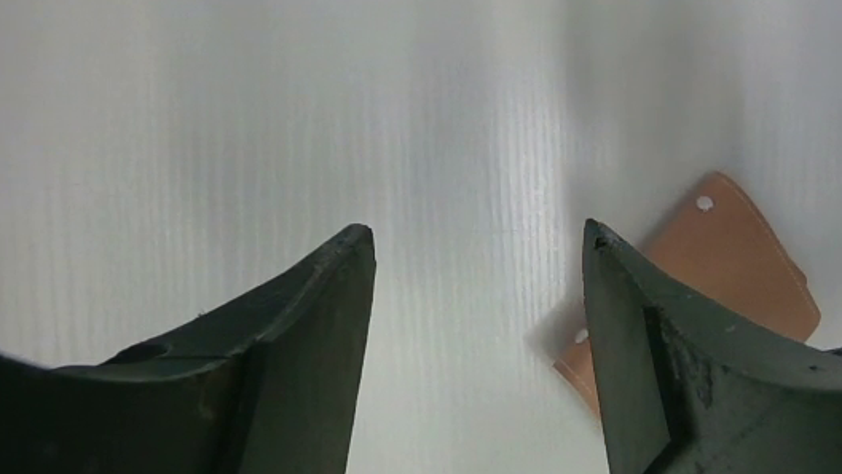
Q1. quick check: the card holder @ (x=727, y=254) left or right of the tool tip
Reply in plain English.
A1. In the photo, the card holder @ (x=727, y=254) is found to the right of the gripper.

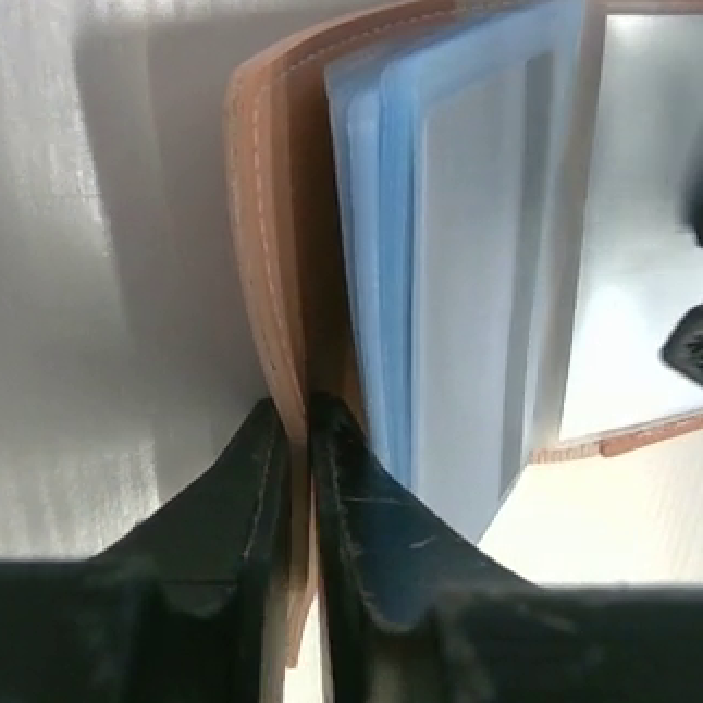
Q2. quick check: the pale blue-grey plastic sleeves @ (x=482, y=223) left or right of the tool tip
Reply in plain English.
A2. In the photo, the pale blue-grey plastic sleeves @ (x=482, y=223) is found to the right of the gripper.

